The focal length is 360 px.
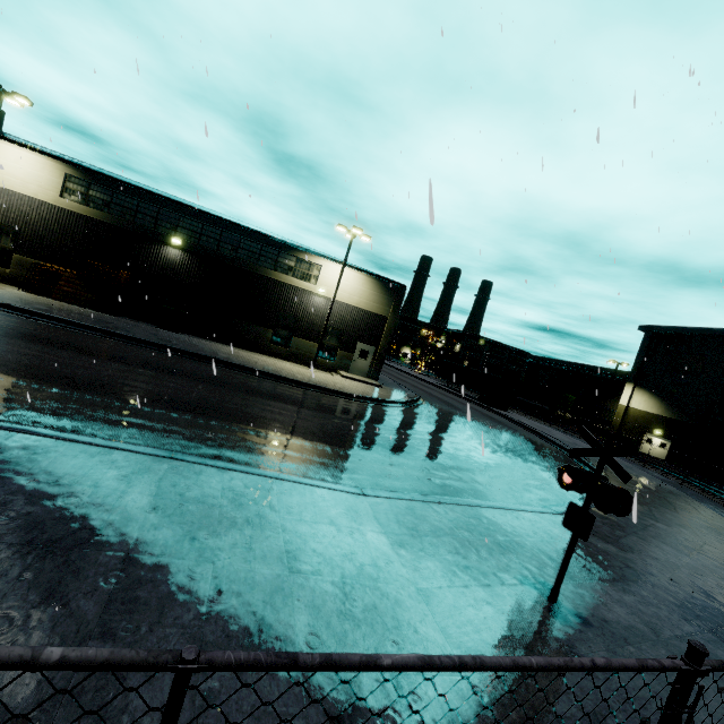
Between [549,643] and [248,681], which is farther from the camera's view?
[549,643]

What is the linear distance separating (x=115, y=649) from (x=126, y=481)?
17.5 ft

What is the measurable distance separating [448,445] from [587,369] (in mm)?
61418

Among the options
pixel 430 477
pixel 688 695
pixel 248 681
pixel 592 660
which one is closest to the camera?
pixel 592 660

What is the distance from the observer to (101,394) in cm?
898

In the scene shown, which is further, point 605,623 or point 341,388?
point 341,388

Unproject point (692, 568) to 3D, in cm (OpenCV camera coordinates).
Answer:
(841, 525, 920)

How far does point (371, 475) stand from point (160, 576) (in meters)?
6.08

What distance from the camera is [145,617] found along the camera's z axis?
3266 millimetres

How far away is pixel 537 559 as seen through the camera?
22.9 feet

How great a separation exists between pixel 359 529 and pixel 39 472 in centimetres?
459

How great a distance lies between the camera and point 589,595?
622 cm

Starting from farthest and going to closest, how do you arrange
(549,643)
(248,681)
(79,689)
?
(549,643)
(248,681)
(79,689)

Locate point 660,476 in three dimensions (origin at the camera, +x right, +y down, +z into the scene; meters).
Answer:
(22.28, 8.58, 27.06)

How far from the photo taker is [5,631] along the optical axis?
2.79 metres

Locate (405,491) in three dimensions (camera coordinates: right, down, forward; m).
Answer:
(1.08, 3.22, 9.00)

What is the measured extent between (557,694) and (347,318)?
24.4 metres

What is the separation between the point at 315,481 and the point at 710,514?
21.0 meters

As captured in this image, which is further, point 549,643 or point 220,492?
point 220,492

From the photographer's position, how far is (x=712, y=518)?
53.7ft

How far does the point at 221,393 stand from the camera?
41.0 feet

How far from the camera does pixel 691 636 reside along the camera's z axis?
5953 millimetres

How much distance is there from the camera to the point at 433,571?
545 cm
